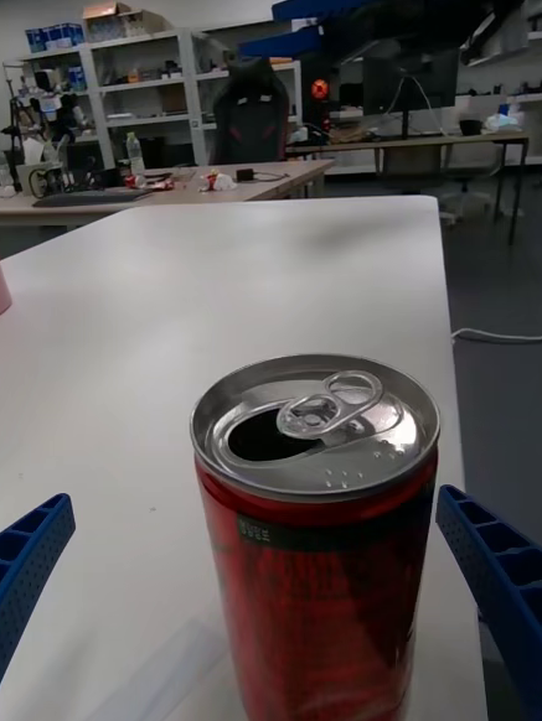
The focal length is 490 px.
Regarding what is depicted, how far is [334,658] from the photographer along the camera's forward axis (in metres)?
0.104

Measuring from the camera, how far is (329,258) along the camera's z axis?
569 millimetres

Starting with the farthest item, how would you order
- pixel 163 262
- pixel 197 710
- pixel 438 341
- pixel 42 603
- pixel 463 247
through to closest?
pixel 463 247 → pixel 163 262 → pixel 438 341 → pixel 42 603 → pixel 197 710

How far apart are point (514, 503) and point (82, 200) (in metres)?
1.742

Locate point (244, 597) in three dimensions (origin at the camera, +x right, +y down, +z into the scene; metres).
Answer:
(-0.006, 0.051, 0.103)

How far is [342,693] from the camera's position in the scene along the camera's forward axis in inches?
4.38

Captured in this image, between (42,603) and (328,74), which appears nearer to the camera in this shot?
(42,603)

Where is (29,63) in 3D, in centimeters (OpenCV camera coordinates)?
(-339.8, -417.5, 676.5)

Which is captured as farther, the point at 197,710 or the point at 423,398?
the point at 197,710

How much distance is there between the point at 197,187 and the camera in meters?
1.889

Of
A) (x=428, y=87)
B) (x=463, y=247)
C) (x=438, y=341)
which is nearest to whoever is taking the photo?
(x=438, y=341)

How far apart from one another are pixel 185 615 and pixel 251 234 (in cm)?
59.4

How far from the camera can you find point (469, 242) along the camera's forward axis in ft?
12.128

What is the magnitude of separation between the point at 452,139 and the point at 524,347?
5.582ft

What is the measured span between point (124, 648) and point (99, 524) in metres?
0.066

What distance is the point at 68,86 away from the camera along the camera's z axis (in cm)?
677.0

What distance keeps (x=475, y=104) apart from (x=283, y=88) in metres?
1.490

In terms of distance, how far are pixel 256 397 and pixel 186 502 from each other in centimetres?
13.6

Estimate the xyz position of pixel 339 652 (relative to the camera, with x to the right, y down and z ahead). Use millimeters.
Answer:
(15, 63, 103)

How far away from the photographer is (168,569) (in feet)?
0.646

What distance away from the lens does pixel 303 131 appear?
3.518 metres

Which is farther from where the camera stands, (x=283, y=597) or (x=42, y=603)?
(x=42, y=603)

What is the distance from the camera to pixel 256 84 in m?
3.002
